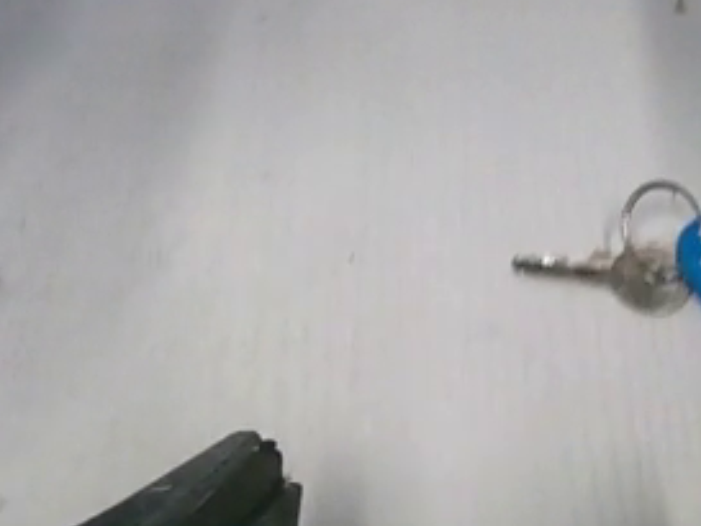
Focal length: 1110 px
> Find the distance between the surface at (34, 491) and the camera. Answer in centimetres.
Somewhere near 18.6 centimetres.
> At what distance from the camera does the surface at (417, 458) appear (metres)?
0.183 metres.
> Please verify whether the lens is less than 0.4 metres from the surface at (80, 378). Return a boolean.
true
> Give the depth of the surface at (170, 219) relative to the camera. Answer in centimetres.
The surface at (170, 219) sits about 21.7 centimetres away.
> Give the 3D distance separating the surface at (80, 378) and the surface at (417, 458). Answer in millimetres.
About 60 millimetres.
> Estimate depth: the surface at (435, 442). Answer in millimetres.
Maybe 184 millimetres.
